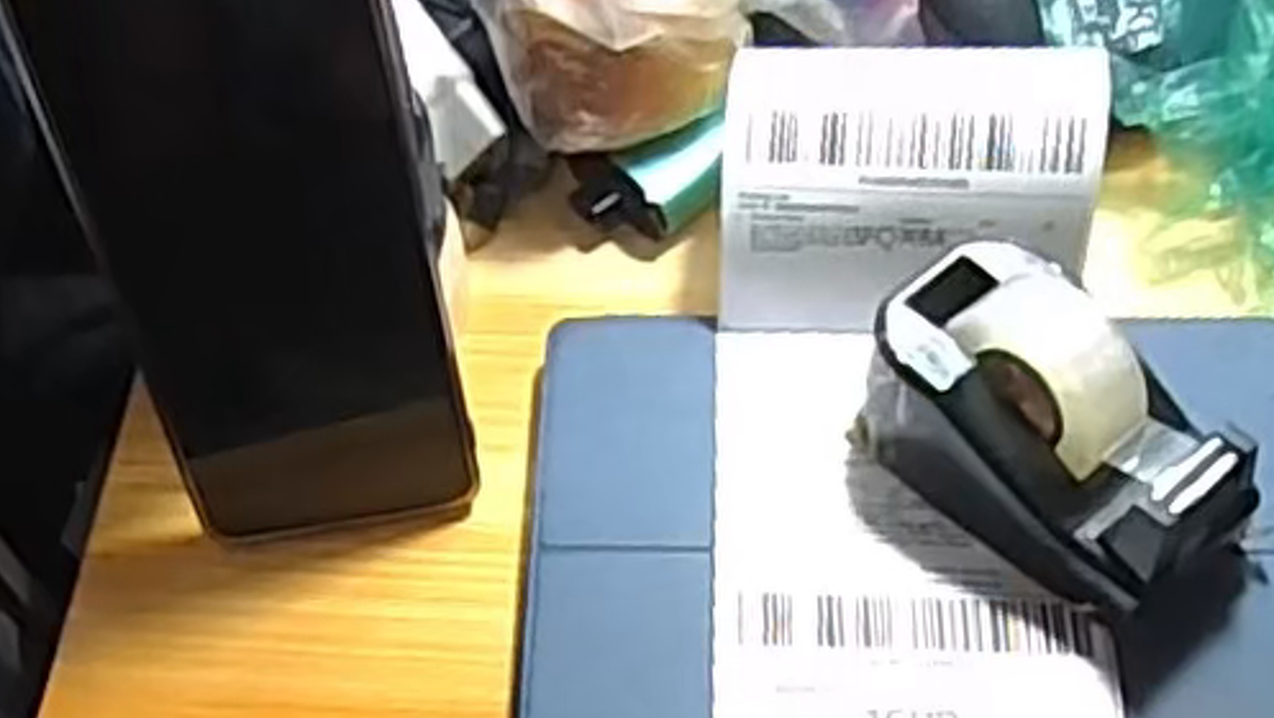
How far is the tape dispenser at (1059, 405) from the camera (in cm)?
37.8
